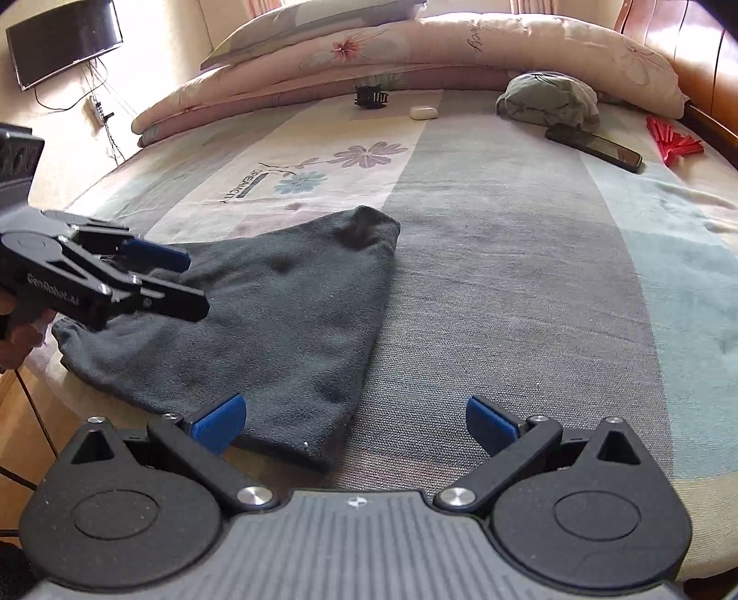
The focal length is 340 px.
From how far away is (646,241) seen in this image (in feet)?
0.775

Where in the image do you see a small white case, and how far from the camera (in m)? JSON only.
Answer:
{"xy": [423, 112], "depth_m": 0.532}

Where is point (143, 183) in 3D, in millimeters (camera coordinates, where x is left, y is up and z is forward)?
(512, 320, 659)

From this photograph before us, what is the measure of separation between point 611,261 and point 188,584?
32.0cm

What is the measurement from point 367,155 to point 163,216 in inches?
12.91

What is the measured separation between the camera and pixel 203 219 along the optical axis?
41.2 centimetres

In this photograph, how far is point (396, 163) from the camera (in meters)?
0.420

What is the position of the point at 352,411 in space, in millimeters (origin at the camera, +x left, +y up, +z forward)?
(3, -50, 181)

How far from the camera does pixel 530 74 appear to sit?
1.467 feet

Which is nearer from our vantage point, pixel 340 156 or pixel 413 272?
pixel 413 272

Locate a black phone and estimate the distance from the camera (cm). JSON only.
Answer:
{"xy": [595, 148], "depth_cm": 37.2}

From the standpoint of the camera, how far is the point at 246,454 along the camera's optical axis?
18.6 centimetres

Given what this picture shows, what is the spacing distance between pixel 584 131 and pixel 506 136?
158 millimetres

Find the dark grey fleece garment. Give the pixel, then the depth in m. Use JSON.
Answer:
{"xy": [286, 323], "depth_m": 0.225}

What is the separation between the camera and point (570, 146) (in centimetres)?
39.7

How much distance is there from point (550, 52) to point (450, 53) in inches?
9.58

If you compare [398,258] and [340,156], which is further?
[340,156]

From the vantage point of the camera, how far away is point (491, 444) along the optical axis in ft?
0.363

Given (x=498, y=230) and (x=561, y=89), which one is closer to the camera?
(x=498, y=230)

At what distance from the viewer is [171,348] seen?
0.227 metres

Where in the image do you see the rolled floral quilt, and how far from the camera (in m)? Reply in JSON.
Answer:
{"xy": [415, 51], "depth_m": 0.636}
